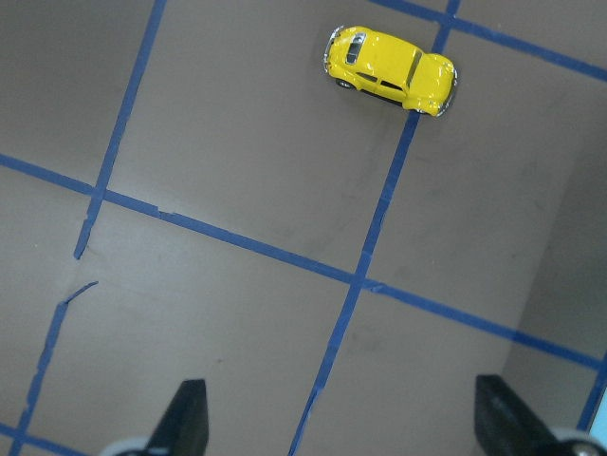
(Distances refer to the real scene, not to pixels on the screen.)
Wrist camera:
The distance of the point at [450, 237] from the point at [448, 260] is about 0.021 m.
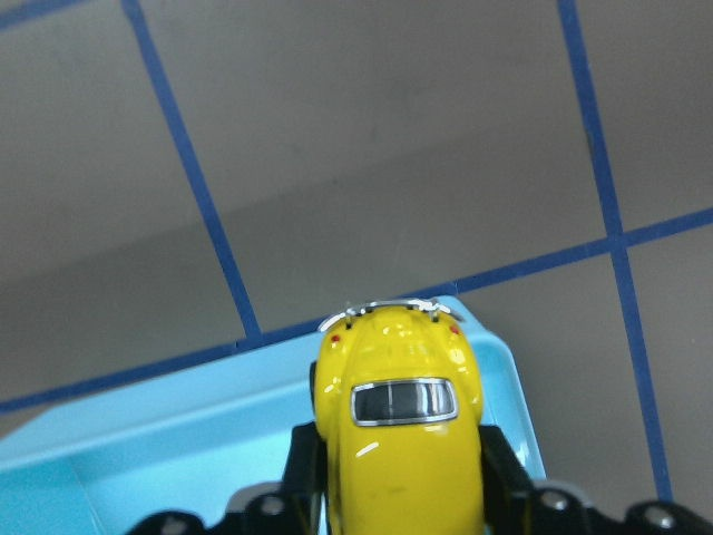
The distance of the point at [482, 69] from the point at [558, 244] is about 0.117 m.
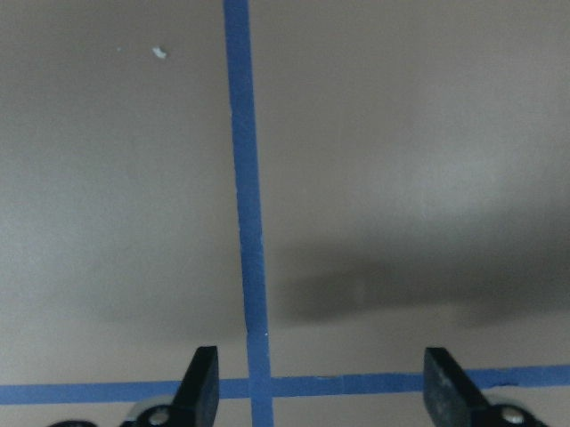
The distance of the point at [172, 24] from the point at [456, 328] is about 0.181 m.
